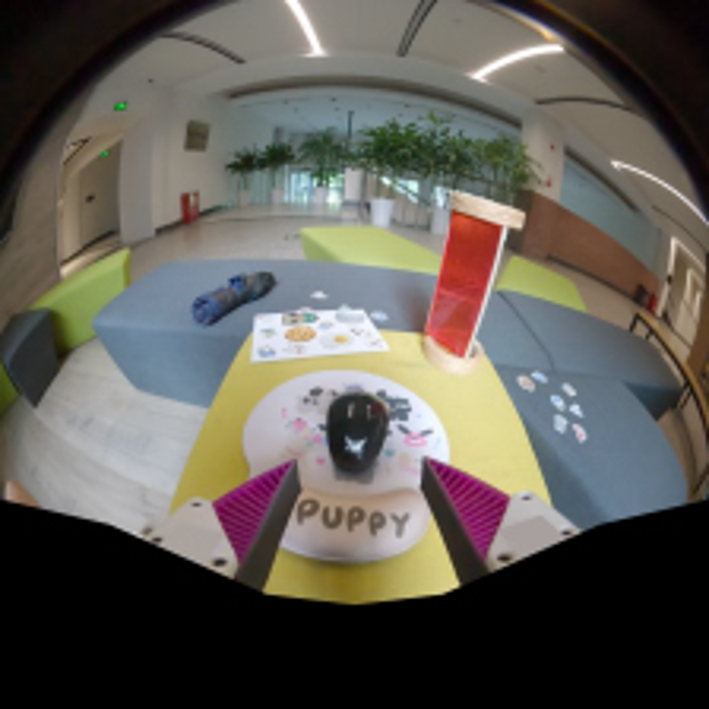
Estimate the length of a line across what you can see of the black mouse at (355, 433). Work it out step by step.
Physical span ≈ 5.4 cm
Opposite edges: (327, 433), (384, 433)
Span in pixels = 384 − 327 = 57 px
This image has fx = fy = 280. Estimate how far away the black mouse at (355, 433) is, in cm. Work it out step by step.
Depth = focal length × physical span / span in pixels = 280 × 5.4 / 57 = 26.5 cm
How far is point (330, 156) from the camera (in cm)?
480.2
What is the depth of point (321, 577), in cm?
17.0
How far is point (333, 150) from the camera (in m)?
4.733
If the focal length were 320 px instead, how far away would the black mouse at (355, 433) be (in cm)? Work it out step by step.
Depth = focal length × physical span / span in pixels = 320 × 5.4 / 57 = 30.3 cm
